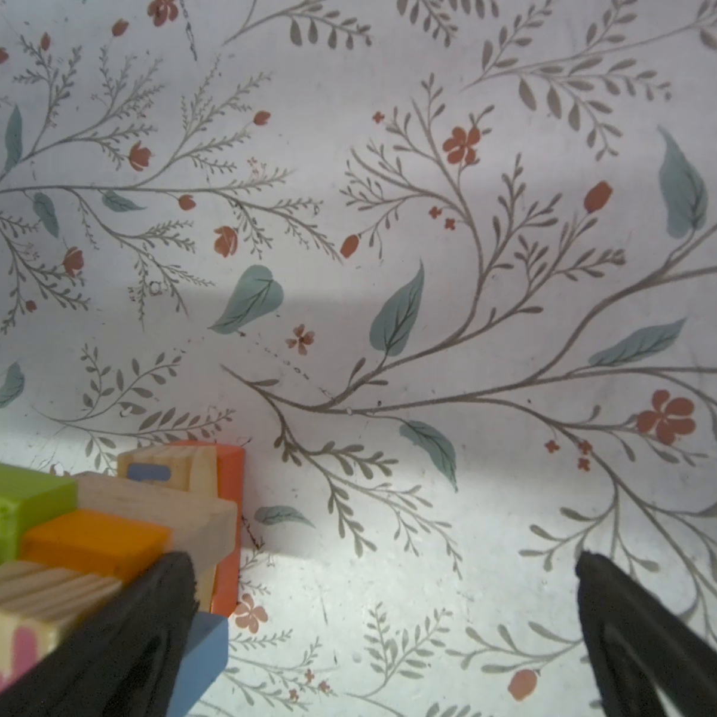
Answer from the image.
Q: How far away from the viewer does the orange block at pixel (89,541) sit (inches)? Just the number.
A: 3.5
